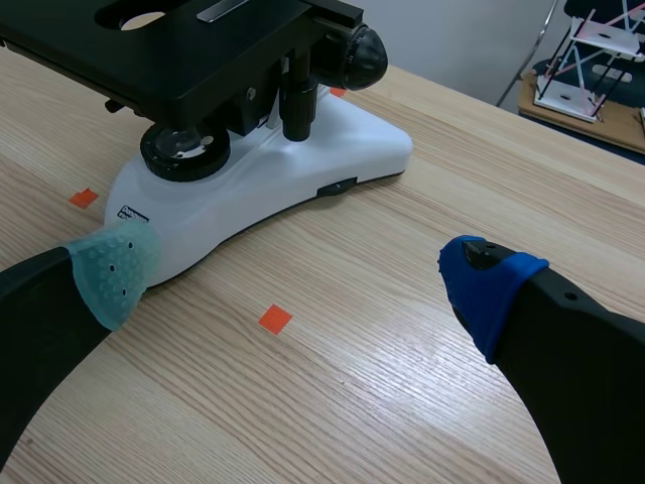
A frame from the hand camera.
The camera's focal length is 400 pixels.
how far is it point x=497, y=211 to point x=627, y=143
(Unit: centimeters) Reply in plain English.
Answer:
Roughly 82 cm.
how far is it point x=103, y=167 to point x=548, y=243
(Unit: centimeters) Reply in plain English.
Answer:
Roughly 44 cm.
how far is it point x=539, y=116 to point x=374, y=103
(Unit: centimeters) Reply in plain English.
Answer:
Roughly 75 cm.
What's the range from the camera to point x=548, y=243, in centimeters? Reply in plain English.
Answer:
About 38 cm from the camera.
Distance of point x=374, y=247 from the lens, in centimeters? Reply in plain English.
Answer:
It's roughly 36 cm from the lens.
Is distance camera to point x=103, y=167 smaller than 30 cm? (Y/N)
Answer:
N
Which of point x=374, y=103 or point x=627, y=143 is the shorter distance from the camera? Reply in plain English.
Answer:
point x=374, y=103
